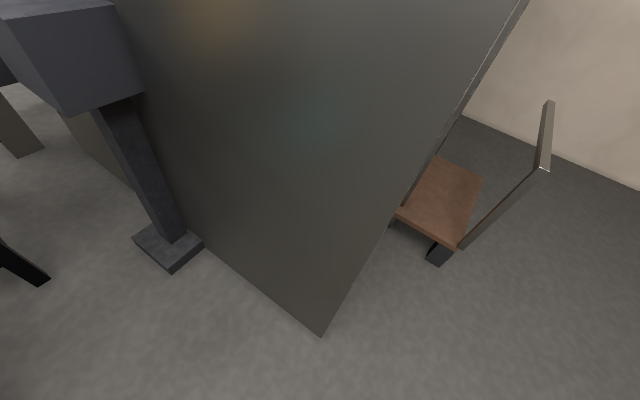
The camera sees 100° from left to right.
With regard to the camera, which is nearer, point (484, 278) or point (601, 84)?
point (484, 278)

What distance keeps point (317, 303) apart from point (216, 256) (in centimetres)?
74.2

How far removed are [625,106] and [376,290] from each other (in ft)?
8.99

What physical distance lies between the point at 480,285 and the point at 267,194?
1533mm

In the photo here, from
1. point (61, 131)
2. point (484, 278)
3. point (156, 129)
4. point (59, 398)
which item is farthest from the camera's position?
point (61, 131)

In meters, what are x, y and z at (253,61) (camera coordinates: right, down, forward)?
(-0.130, -0.270, 0.522)

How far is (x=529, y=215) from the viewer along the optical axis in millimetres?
2124

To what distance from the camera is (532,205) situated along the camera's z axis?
7.239 ft

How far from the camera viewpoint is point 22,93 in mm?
2195

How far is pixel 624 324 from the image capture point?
1621 millimetres

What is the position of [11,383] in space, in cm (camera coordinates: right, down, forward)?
(-122.5, 72.9, 106.3)

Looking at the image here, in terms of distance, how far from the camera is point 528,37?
2371mm

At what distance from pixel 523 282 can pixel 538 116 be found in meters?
1.87

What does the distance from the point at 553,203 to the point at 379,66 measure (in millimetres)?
2665

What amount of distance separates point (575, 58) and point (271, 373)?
3.30 m

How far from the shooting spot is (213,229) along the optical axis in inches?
50.05

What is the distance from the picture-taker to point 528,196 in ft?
7.46

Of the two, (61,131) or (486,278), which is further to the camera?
(61,131)

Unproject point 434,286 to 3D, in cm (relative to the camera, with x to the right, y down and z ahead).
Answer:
(68.6, 51.8, 160.3)

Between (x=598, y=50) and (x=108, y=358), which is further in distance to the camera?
(x=598, y=50)

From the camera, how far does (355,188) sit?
0.57 meters

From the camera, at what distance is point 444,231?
5.172 ft

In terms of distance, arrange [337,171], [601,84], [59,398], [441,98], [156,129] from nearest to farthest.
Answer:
[441,98], [337,171], [156,129], [59,398], [601,84]
